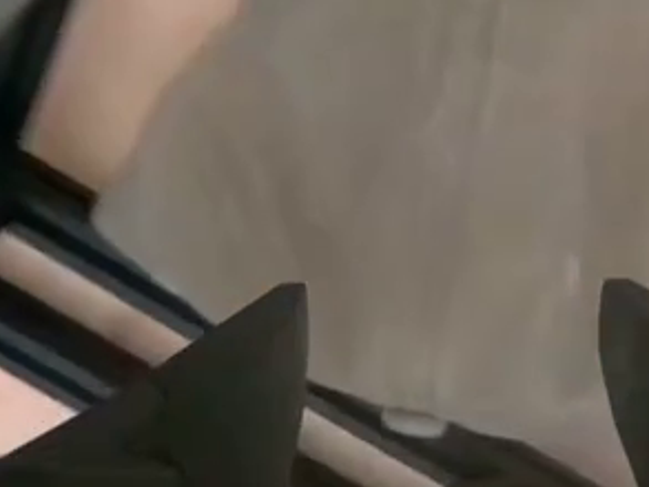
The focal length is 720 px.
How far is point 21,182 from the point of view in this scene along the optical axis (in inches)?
10.25

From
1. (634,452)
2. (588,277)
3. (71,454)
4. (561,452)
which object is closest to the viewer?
(71,454)

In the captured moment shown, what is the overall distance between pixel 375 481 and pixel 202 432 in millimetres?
234

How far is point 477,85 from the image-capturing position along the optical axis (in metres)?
0.14

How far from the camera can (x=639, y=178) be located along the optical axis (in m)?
0.15

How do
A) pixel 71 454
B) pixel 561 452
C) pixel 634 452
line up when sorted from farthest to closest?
pixel 561 452, pixel 634 452, pixel 71 454

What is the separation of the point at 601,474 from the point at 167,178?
17.8 cm

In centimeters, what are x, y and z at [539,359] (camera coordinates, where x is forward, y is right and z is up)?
(15.5, 4.7, -2.5)

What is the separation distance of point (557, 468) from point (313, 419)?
9.1cm

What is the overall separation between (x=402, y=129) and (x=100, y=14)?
0.460ft

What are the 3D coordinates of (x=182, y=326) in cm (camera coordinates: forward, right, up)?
(26.8, -5.0, -2.9)

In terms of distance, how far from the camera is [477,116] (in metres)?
0.14

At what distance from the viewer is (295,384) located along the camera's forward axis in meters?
0.09

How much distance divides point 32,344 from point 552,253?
20.3 cm

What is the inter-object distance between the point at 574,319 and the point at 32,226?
0.19m

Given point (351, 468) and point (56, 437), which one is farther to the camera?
point (351, 468)

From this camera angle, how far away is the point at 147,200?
0.19m

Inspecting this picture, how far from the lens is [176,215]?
0.19 metres

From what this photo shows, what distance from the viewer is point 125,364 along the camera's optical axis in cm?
28.4

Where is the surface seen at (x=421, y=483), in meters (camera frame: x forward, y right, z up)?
(0.280, 0.038, -0.092)

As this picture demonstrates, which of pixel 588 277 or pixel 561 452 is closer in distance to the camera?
pixel 588 277

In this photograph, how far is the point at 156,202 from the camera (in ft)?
0.62

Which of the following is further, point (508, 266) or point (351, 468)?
point (351, 468)
